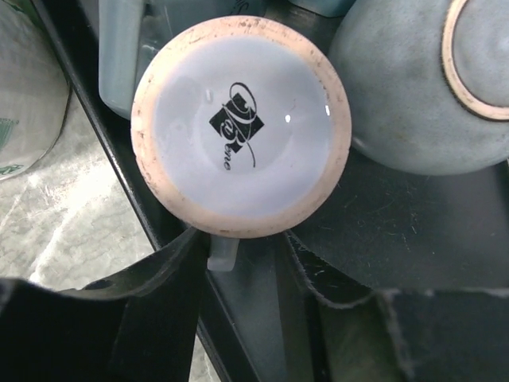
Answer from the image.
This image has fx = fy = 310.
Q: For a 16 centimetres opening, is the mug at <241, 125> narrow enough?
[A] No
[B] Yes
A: B
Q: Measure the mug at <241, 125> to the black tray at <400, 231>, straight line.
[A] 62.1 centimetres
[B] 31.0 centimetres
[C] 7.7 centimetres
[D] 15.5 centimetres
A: D
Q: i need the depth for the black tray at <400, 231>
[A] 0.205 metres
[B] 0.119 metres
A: A
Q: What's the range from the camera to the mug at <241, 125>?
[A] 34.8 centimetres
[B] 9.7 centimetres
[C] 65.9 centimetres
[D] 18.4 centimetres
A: B
